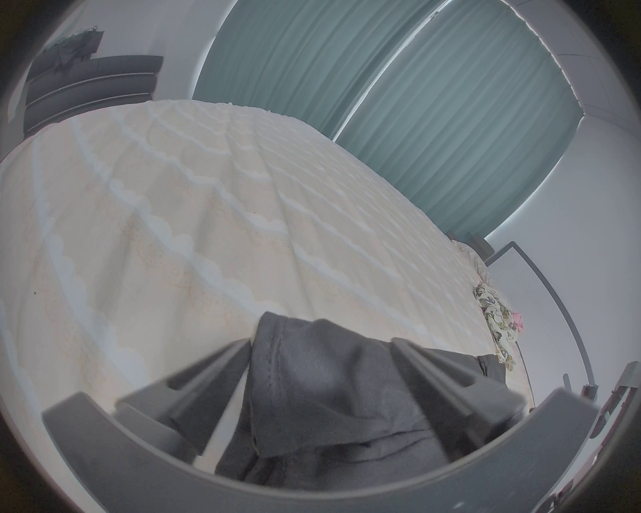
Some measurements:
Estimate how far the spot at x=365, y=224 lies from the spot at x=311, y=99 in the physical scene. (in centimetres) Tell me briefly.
I'd say 142.2 cm.

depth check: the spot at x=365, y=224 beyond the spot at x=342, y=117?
no

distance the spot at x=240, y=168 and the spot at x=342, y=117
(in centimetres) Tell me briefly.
My estimate is 137.2 cm.

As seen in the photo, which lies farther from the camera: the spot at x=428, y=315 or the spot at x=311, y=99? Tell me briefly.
The spot at x=311, y=99 is more distant.

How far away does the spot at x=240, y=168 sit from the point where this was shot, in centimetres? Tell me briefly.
Maybe 20.8 cm.

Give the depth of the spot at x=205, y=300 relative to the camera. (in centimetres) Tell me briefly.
9.7 cm.

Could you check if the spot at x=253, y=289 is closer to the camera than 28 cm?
yes

